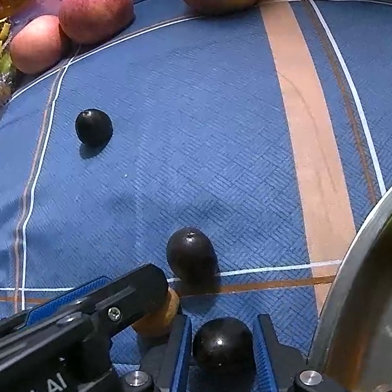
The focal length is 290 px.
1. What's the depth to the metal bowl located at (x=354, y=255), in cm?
9.4 centimetres
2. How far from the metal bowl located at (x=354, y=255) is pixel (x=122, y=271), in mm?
118 millimetres
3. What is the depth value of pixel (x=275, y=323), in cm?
12.1 centimetres
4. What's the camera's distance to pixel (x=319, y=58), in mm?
171 millimetres
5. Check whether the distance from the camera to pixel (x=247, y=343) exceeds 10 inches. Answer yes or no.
no
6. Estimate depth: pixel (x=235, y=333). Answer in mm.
108 millimetres
